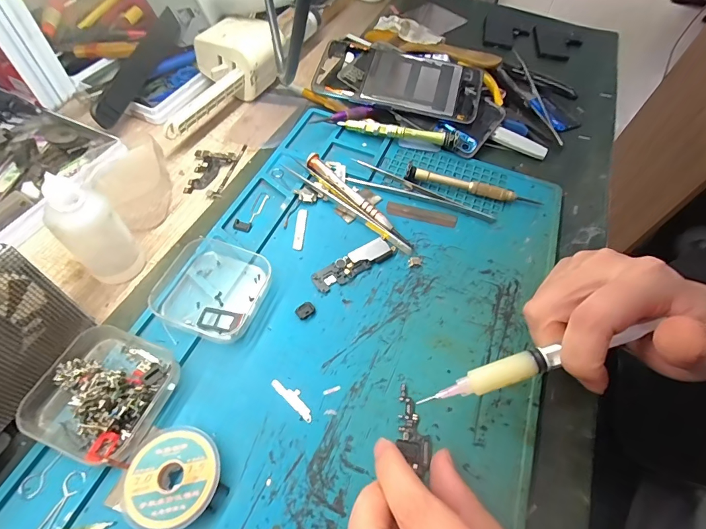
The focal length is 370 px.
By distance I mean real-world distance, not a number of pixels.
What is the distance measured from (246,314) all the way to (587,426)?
0.217 m

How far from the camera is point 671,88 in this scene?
3.164ft

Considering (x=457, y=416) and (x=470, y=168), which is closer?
(x=457, y=416)

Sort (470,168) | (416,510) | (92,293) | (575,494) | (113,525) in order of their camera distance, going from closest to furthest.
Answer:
(416,510), (113,525), (575,494), (92,293), (470,168)

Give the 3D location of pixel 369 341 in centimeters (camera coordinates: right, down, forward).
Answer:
(1.1, 5.0, 24.2)

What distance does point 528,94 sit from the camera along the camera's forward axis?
0.412 meters

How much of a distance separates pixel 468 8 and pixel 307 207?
0.413 meters

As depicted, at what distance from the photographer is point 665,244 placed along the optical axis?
3.146 ft

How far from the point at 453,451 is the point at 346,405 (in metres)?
0.065

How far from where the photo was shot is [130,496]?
0.177 meters

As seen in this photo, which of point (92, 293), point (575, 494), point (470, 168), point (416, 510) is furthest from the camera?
point (470, 168)

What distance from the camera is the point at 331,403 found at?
21.9 cm

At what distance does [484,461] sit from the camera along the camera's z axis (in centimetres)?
20.7

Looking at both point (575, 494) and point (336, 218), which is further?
point (336, 218)

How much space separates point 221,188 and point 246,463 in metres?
0.210

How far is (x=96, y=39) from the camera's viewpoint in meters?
0.374

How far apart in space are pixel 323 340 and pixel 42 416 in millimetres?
156

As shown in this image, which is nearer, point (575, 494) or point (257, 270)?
point (575, 494)

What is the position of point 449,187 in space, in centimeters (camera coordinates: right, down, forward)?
(8.2, -6.6, 31.8)

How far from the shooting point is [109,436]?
0.631ft

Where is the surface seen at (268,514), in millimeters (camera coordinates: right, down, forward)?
(-43, 126, 188)

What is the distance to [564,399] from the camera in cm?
22.7

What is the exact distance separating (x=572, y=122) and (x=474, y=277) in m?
0.245
